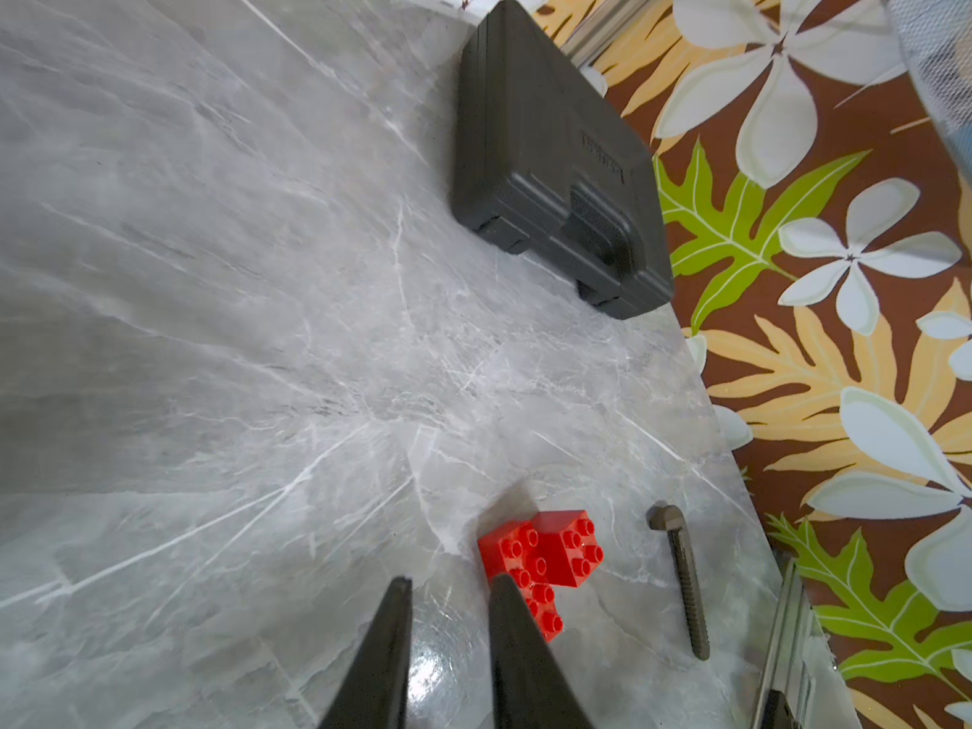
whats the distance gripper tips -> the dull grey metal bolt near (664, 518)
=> About 352 millimetres
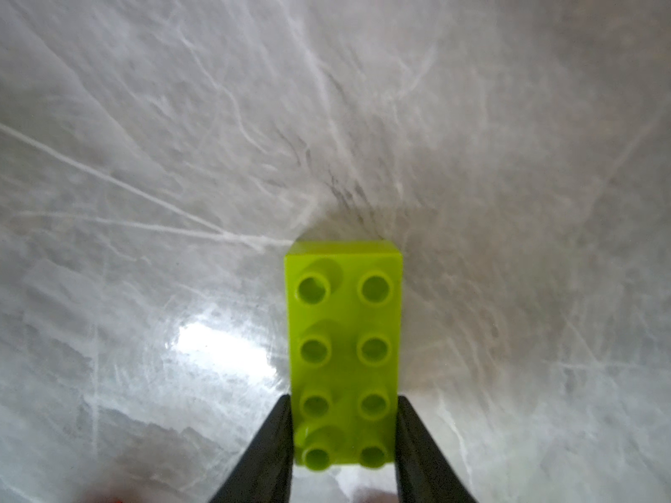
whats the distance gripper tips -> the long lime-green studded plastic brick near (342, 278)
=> About 48 millimetres
